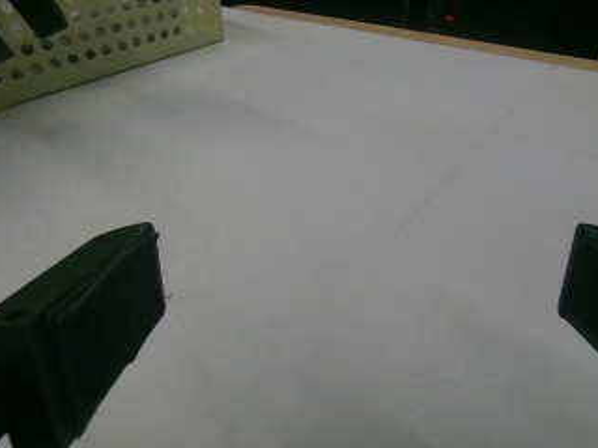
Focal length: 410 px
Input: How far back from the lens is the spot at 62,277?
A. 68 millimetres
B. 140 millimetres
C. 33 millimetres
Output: A
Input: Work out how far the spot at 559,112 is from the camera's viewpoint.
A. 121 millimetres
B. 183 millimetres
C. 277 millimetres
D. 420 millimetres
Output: C
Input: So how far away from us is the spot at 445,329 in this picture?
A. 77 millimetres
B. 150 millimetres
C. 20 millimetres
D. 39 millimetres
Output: B
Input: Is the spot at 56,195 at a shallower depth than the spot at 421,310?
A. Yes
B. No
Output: B
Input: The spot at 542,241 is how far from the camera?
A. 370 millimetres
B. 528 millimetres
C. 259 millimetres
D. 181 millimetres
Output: D
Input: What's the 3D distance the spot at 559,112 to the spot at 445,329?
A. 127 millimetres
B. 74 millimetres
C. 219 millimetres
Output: C
